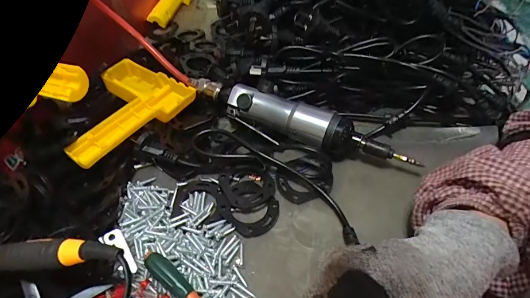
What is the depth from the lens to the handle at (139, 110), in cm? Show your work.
Opposite edges: (65, 153), (183, 83)
Real size across the line of sight ~ 15.8 cm
Size in the image = sqrt((183 - 65)**2 + (153 - 83)**2) = 137 px
Focal length ~ 330 px
Distance from the camera = focal length * real size / size in the image = 330 * 15.8 / 137 = 38.1 cm
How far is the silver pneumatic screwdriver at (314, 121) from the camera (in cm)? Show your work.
Opposite edges: (235, 85), (421, 166)
Real size across the line of sight ~ 21.9 cm
Size in the image = sqrt((421 - 235)**2 + (166 - 85)**2) = 203 px
Distance from the camera = focal length * real size / size in the image = 330 * 21.9 / 203 = 35.6 cm
